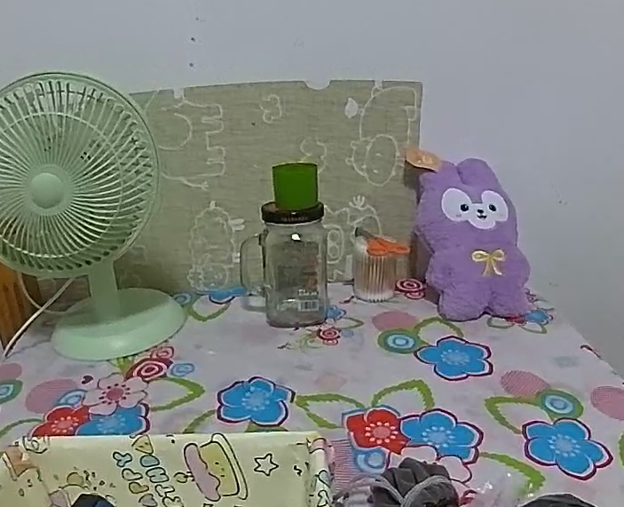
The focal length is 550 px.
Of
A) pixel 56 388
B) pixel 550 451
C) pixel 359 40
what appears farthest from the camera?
pixel 359 40

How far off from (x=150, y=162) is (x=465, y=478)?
406 mm

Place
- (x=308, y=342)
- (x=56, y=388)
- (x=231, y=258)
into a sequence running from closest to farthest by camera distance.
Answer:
(x=56, y=388), (x=308, y=342), (x=231, y=258)

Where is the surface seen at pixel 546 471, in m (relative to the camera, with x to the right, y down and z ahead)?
(0.189, 0.169, 0.383)

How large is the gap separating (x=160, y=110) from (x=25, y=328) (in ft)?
1.178

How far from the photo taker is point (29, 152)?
1.525 feet

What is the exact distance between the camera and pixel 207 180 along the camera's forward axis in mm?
728

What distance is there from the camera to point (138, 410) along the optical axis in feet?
1.607

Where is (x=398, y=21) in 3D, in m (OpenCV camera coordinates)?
(0.113, -0.315, 0.682)

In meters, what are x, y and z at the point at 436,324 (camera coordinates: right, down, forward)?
(0.150, 0.083, 0.642)

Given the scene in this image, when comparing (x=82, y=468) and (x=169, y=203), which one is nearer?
(x=82, y=468)

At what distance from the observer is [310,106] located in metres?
0.710

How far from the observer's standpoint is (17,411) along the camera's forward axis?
0.486m

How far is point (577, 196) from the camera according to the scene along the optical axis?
77.6 cm

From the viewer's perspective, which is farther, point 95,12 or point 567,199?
point 567,199

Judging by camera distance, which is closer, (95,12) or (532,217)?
(95,12)

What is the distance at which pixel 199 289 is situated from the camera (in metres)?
0.771

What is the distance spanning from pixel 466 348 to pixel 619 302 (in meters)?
0.445

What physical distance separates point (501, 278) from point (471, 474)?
0.312m

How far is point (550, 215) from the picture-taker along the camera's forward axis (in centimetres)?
78.3

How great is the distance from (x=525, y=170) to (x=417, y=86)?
0.670ft

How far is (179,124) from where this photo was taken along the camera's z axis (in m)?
0.701

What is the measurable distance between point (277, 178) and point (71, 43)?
0.350 m
